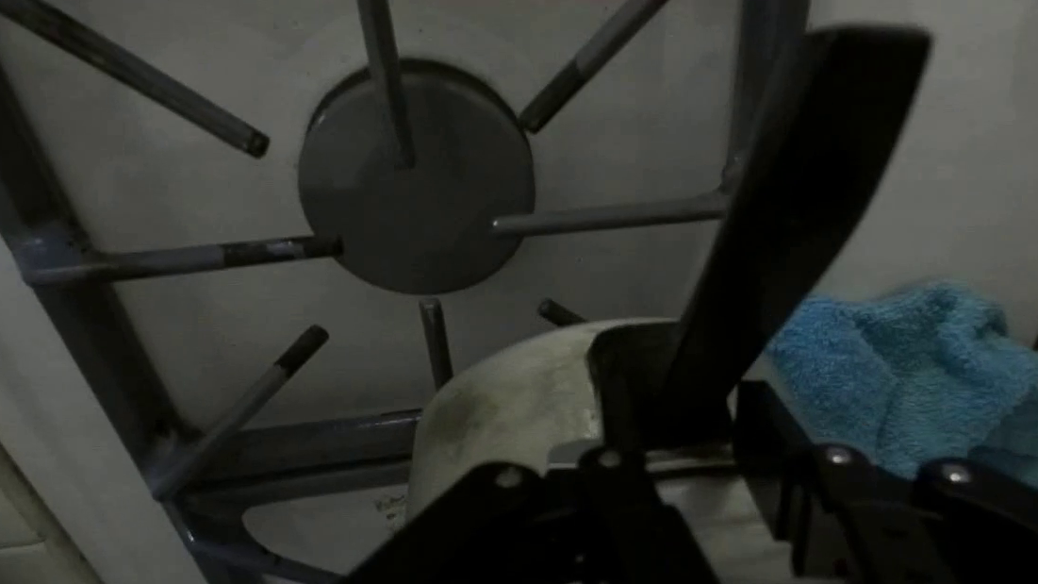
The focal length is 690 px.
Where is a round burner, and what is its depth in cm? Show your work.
Location: (411, 217)
Edge pixels: (299, 177), (533, 177)
Size in pixels = 533 - 299 = 234 px
Real size ≈ 8.0 cm
Depth = focal length · real size / size in pixels = 690 · 8.0 / 234 = 23.6 cm
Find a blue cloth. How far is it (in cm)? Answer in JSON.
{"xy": [918, 387], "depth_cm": 29.7}
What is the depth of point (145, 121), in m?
0.235
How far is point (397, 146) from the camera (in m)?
0.213
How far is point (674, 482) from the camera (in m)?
0.163
